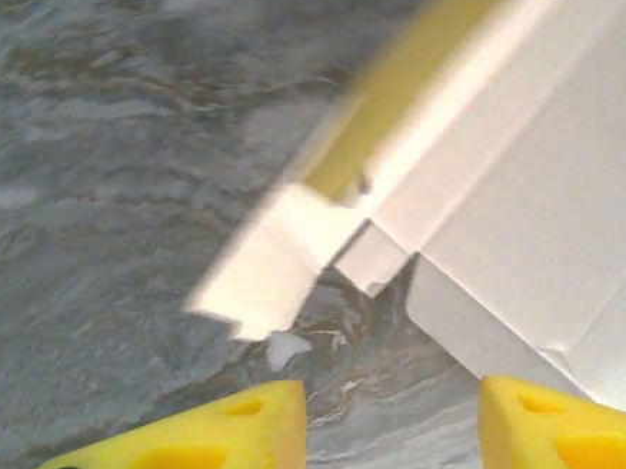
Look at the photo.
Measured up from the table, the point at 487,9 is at 17.4 cm.
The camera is 28.5 cm above the table.
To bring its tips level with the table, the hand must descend 18.6 cm.
